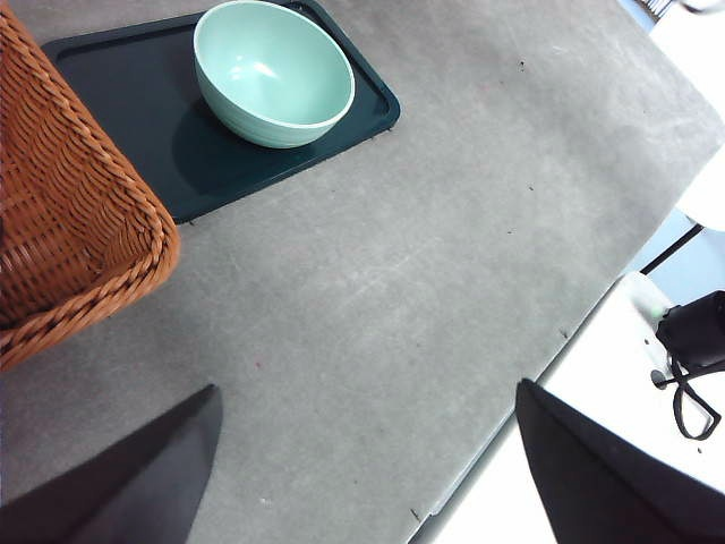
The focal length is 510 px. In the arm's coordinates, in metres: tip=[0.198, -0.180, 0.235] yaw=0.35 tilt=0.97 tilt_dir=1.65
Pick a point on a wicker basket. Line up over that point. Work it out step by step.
Wicker basket: at (88, 243)
Going straight down, the gripper lands at: (235, 516)
Error right in the picture ≈ -0.111 m
Error up in the picture ≈ 0.142 m
Picture right, in the arm's axes = (cos(yaw), sin(yaw)) = (cos(0.35), sin(0.35)) = (0.939, 0.343)
Picture up, in the arm's axes = (-sin(yaw), cos(yaw)) = (-0.343, 0.939)
Move = error right * picture right + error up * picture up = -0.111 * (0.939, 0.343) + 0.142 * (-0.343, 0.939) = (-0.153, 0.095) m
New position = tip + move = (0.198, -0.180) + (-0.153, 0.095) = (0.045, -0.085) m
Length of the move = sqrt((-0.153)^2 + 0.095^2) = 0.180 m
Lined up before the move (within 0.02 m)? 0.180 >= 0.02, so no
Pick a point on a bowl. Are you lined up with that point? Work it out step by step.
Bowl: at (275, 78)
Going straight down, the gripper lands at: (235, 516)
Error right in the picture ≈ -0.017 m (as if seen from straight overhead; perspective puts the point's pixel right of the landing spot)
Error up in the picture ≈ 0.334 m
Picture right, in the arm's axes = (cos(yaw), sin(yaw)) = (cos(0.35), sin(0.35)) = (0.939, 0.343)
Picture up, in the arm's axes = (-sin(yaw), cos(yaw)) = (-0.343, 0.939)
Move = error right * picture right + error up * picture up = -0.017 * (0.939, 0.343) + 0.334 * (-0.343, 0.939) = (-0.131, 0.308) m
New position = tip + move = (0.198, -0.180) + (-0.131, 0.308) = (0.067, 0.128) m
Length of the move = sqrt((-0.131)^2 + 0.308^2) = 0.335 m
Lined up (within 0.02 m)? 0.335 >= 0.02, so no
